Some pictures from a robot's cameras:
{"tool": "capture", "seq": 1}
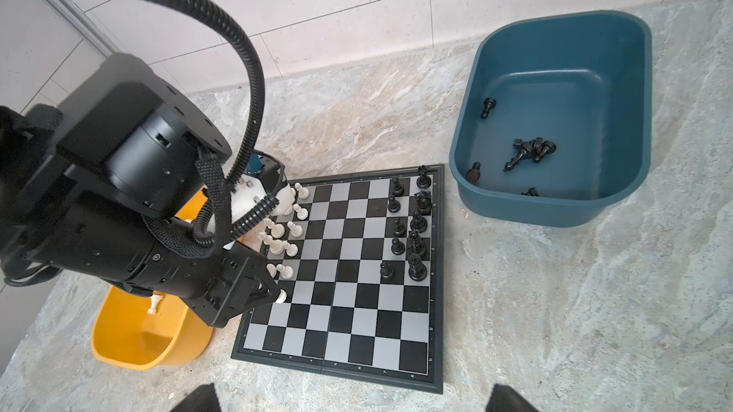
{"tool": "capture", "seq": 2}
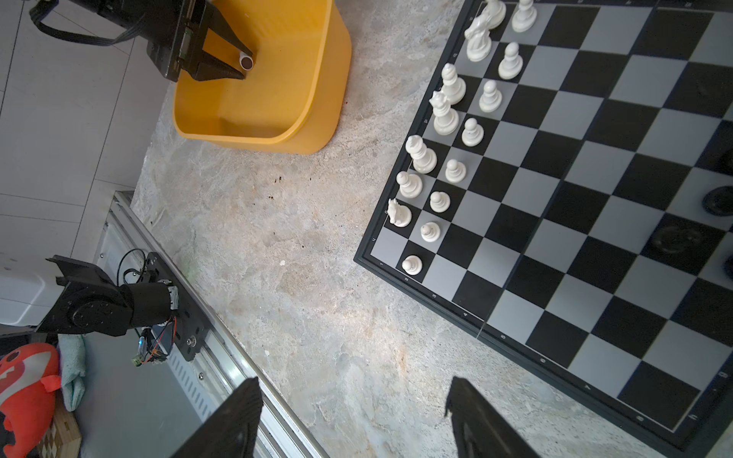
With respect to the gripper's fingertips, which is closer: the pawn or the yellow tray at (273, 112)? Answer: the pawn
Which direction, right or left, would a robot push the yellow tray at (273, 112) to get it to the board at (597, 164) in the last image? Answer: right
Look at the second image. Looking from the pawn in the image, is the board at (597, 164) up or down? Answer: down
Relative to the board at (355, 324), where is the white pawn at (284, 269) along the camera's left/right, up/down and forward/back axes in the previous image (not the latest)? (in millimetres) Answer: left: 90 millimetres; up: 54 millimetres; forward: 43 millimetres
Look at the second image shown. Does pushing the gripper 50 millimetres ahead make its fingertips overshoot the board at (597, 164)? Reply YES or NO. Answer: NO
